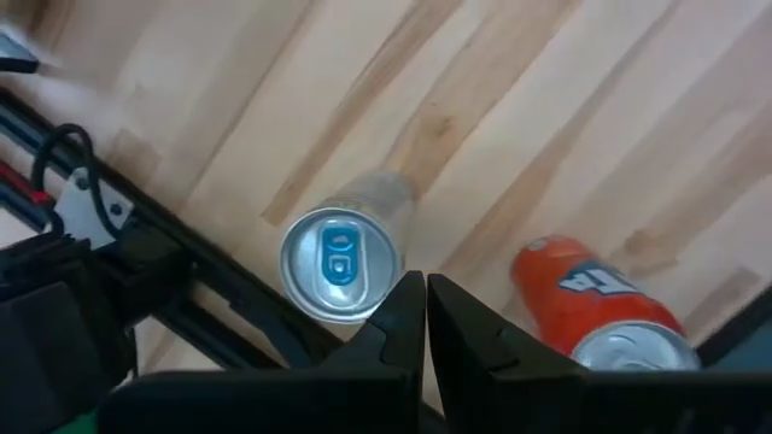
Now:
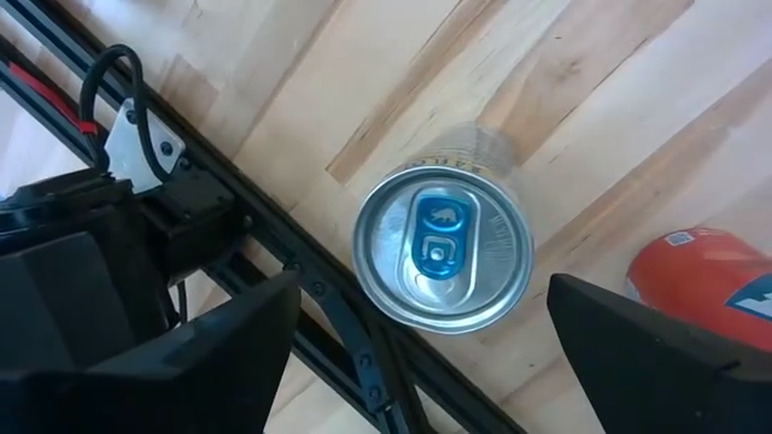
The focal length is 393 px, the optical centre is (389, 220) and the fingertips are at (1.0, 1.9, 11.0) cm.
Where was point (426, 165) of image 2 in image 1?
[324, 208]
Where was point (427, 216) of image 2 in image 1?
[329, 241]
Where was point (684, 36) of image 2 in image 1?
[519, 101]
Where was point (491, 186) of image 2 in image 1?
[367, 217]
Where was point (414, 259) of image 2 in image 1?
[324, 273]
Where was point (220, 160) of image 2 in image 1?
[165, 216]
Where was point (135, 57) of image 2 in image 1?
[85, 134]
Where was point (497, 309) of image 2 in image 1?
[380, 302]
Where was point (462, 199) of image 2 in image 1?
[351, 228]
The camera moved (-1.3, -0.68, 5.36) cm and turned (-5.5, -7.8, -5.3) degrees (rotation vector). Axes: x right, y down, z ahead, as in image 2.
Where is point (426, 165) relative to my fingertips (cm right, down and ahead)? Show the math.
Same point in image 1: (324, 208)
Lens distortion: small
With the camera's turn undone = (324, 208) rotated by (5.5, 7.8, 5.3) degrees = (381, 167)
Disparity in x = 381 - 426 = -45 px
Pixels from centre = 381 - 389 = -8 px
Depth = (focal length * move right - pixels from centre * move ahead) / disparity = (393 * (-1.3) - (-8) * 5.36) / (-45) = (-510.9 - (-42.88)) / (-45) = -468.02 / (-45) = 10.4 cm
Right of the camera = (x - centre x) * depth / focal length = (426 - 389) * 10.4 / 393 = 1.0 cm
Down from the camera = (y - centre y) * depth / focal length = (165 - 220) * 10.4 / 393 = -1.5 cm
From the fingertips = (right, down, depth) - fingertips = (1.0, -1.5, 10.4) - (1.0, 1.9, 11.0) = (0.0, -3.4, -0.6) cm
Between the fingers? no
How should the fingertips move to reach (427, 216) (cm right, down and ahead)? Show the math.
Same point in image 1: (329, 241)
Lens distortion: small
With the camera's turn undone = (329, 241) rotated by (5.5, 7.8, 5.3) degrees = (383, 200)
Disparity in x = 383 - 427 = -44 px
Pixels from centre = 383 - 389 = -6 px
Depth = (focal length * move right - pixels from centre * move ahead) / disparity = (393 * (-1.3) - (-6) * 5.36) / (-44) = (-510.9 - (-32.16)) / (-44) = -478.74 / (-44) = 10.9 cm
Right of the camera = (x - centre x) * depth / focal length = (427 - 389) * 10.9 / 393 = 1.1 cm
Down from the camera = (y - centre y) * depth / focal length = (216 - 220) * 10.9 / 393 = -0.1 cm
From the fingertips = (right, down, depth) - fingertips = (1.1, -0.1, 10.9) - (1.0, 1.9, 11.0) = (0.1, -2.0, -0.1) cm
Between the fingers? no
